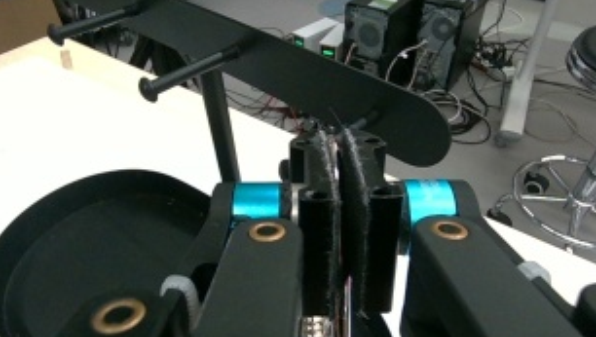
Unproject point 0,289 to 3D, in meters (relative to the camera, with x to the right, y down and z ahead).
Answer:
(-0.204, 0.083, 0.285)

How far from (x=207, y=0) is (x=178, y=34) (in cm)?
242.1

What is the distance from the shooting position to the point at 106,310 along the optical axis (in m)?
0.058

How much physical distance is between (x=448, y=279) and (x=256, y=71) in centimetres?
12.3

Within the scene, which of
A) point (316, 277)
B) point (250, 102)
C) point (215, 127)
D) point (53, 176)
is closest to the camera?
point (316, 277)

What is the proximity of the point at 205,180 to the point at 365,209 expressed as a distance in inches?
12.26

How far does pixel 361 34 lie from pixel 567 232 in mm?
876

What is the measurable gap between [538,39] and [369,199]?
1.682 m

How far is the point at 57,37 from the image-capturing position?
17.5 centimetres

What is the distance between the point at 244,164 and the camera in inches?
15.78

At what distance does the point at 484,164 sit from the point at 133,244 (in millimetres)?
1266

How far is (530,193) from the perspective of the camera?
1180 mm

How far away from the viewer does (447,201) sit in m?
0.091

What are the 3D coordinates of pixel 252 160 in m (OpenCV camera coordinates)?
(-0.043, -0.007, 0.404)

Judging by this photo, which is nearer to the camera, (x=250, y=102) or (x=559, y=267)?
(x=559, y=267)

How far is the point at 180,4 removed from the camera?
0.593ft

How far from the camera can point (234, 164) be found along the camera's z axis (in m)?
0.245

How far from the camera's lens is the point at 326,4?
2287 mm

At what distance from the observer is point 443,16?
1456 mm

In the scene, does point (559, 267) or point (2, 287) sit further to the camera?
point (559, 267)

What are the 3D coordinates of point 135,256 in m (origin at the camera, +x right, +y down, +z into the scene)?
(-0.123, 0.067, 0.317)

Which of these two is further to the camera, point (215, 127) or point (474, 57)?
point (474, 57)

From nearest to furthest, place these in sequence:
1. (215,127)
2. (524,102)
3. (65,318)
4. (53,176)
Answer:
(215,127)
(65,318)
(53,176)
(524,102)
